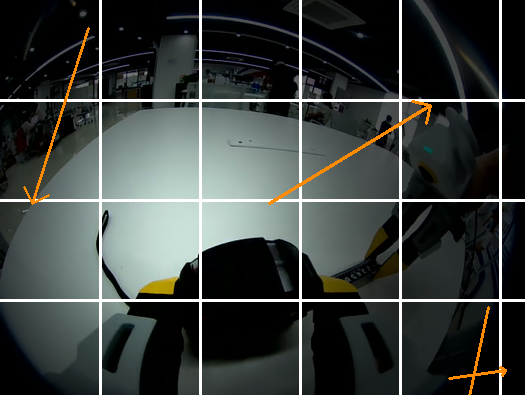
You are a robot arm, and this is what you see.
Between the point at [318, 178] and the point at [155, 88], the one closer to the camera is the point at [318, 178].
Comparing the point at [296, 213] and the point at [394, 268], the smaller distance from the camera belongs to the point at [394, 268].
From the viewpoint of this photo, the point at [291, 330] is 4.5 inches away.
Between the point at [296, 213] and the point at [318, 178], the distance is 5.9 inches.
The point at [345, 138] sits 36.5 inches from the camera.
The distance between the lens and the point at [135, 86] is 143.1 inches.
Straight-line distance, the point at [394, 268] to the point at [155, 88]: 228.1 inches.
